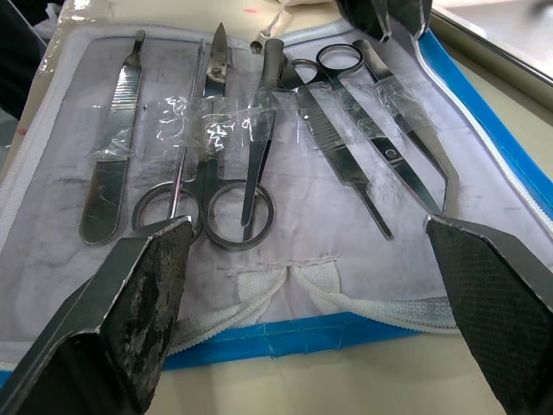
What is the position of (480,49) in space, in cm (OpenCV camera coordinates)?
(10.5, -7.9, 17.4)

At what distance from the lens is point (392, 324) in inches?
3.41

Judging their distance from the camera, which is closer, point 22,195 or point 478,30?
point 22,195

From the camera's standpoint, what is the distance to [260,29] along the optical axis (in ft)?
0.63

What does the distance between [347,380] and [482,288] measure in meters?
0.04

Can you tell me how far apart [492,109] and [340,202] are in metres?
0.09

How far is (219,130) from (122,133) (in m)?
0.04

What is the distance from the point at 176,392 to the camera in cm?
7.9

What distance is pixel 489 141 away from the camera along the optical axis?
0.405ft

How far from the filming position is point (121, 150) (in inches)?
4.71

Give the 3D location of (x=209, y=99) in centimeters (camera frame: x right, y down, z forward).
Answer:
(-2.7, -4.1, 13.7)

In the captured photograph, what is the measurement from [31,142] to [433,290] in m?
0.14

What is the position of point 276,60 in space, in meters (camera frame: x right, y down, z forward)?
(0.000, -0.065, 0.155)

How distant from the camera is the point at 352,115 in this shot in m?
0.13

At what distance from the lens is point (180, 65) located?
0.15 m

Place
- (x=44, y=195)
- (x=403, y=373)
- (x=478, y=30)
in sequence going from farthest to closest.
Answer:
(x=478, y=30), (x=44, y=195), (x=403, y=373)

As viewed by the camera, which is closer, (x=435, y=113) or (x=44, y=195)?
(x=44, y=195)

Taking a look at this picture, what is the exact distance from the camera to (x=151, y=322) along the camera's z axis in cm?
6.9

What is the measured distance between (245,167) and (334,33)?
10.6 cm

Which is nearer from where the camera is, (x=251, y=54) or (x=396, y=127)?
(x=396, y=127)

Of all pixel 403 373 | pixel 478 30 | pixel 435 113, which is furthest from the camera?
pixel 478 30

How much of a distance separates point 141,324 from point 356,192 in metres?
0.07

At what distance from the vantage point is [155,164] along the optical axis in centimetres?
11.7
